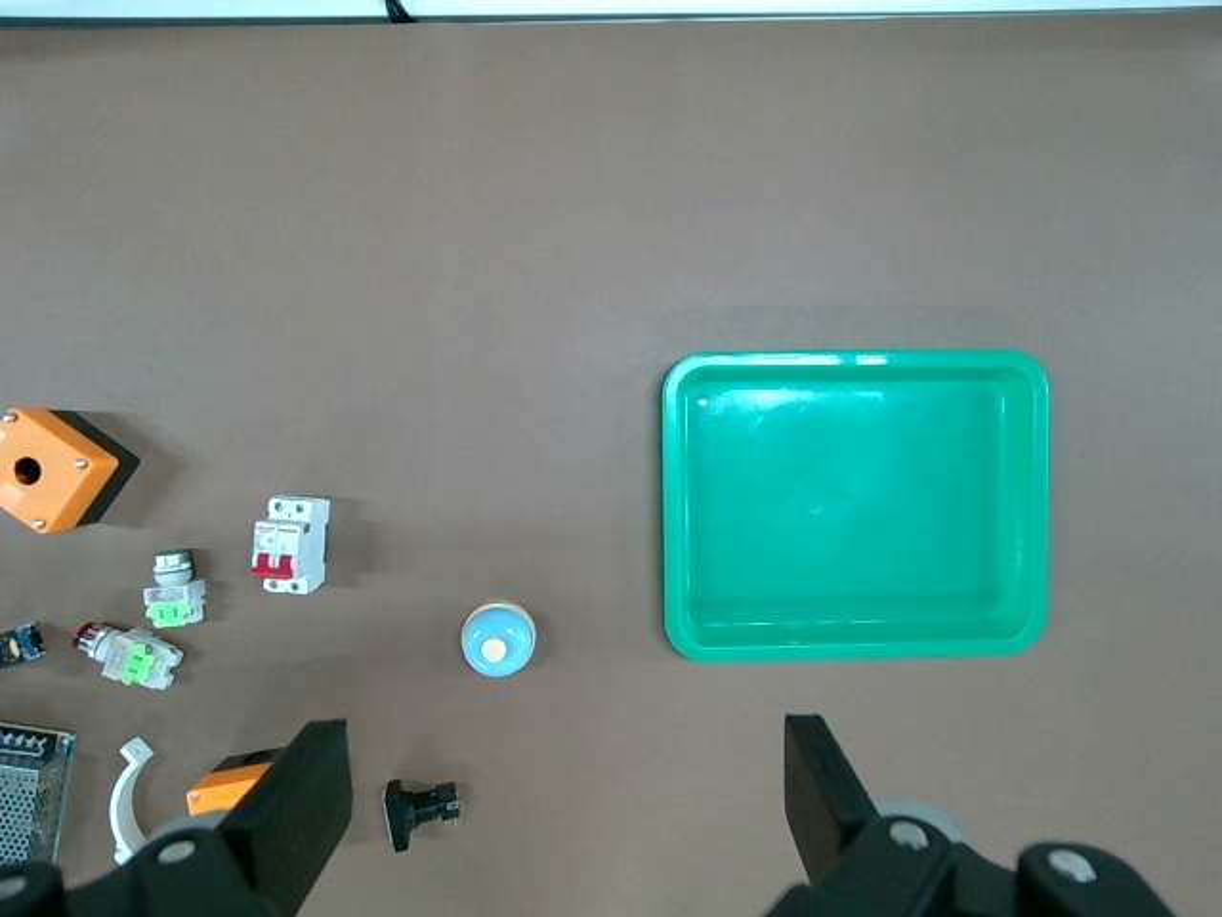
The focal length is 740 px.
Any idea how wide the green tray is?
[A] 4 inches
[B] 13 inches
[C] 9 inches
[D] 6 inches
[B]
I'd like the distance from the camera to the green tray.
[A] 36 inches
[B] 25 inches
[B]
